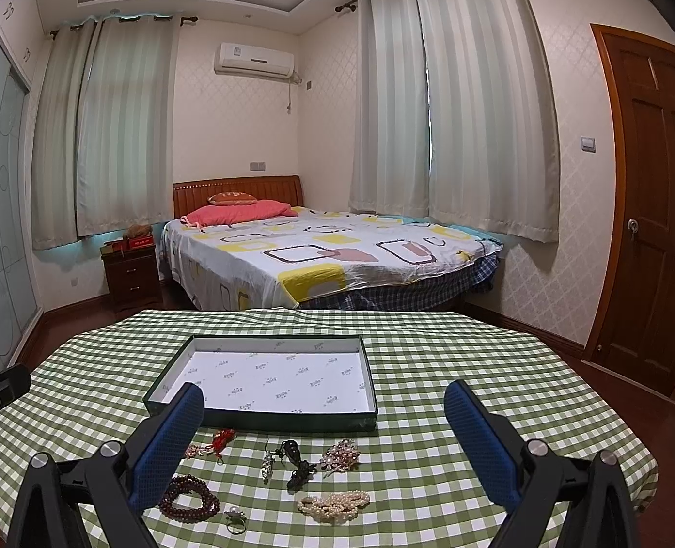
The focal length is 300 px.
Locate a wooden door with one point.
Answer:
(656, 204)

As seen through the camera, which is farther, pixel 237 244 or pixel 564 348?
pixel 564 348

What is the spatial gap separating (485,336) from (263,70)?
10.280 feet

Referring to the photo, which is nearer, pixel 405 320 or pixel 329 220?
pixel 405 320

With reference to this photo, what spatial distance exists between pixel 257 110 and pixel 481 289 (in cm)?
270.0

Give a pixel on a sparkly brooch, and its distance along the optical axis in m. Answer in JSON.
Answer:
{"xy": [341, 455], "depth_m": 0.299}

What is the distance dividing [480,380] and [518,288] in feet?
4.765

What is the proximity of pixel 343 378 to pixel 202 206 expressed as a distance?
8.317 ft

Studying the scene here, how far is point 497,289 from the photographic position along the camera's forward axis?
1.715 meters

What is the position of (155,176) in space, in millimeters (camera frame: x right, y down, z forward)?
(-1547, -888, 2129)

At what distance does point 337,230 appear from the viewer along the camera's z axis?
1.617 meters

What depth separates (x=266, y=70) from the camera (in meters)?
2.508

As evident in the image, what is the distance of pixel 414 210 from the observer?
6.650 ft

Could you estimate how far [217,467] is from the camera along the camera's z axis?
27.5 cm

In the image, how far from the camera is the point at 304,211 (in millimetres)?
2901

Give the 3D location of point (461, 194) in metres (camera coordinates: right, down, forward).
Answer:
(0.785, -0.517, 1.733)

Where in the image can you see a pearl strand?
(334, 505)

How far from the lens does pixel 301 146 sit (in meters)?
3.066

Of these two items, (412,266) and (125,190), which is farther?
(125,190)

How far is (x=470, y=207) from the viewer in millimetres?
1694
